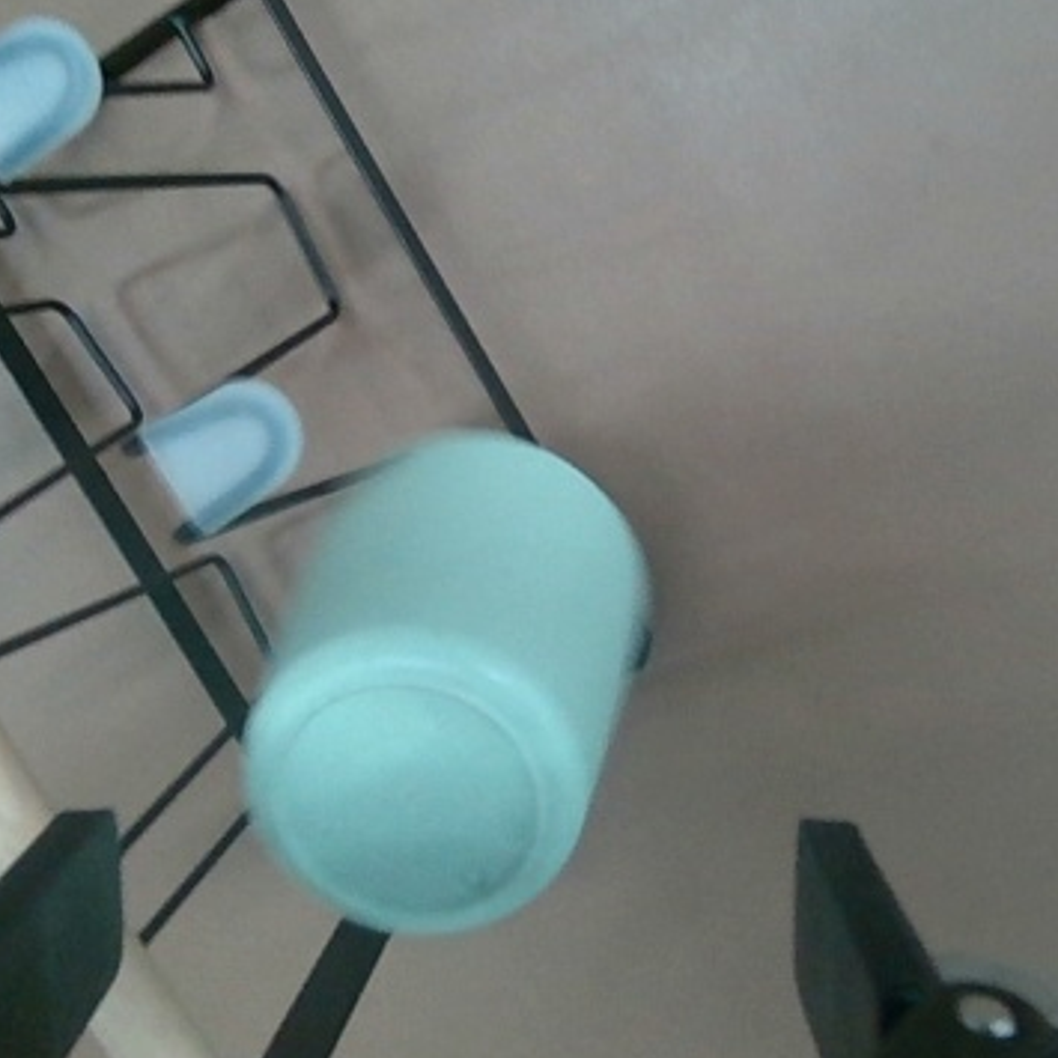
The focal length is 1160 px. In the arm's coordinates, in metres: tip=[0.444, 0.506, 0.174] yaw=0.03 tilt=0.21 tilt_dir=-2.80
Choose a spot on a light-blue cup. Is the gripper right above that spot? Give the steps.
Light-blue cup: pixel (454, 660)
Going straight down, the gripper lands at: (528, 719)
Error right in the image ≈ -0.014 m
Error up in the image ≈ 0.010 m
Image right, in the arm's axes = (cos(yaw), sin(yaw)) = (cos(0.03), sin(0.03)) = (1.000, 0.030)
Image up, in the arm's axes = (-sin(yaw), cos(yaw)) = (-0.030, 1.000)
Move = error right * image right + error up * image up = -0.014 * (1.000, 0.030) + 0.010 * (-0.030, 1.000) = (-0.014, 0.010) m
Goal = tip + move = (0.444, 0.506) + (-0.014, 0.010) = (0.430, 0.516) m
Distance to move = sqrt((-0.014)^2 + 0.010^2) = 0.017 m
Lined up (within 0.02 m)? 0.017 < 0.02, so yes
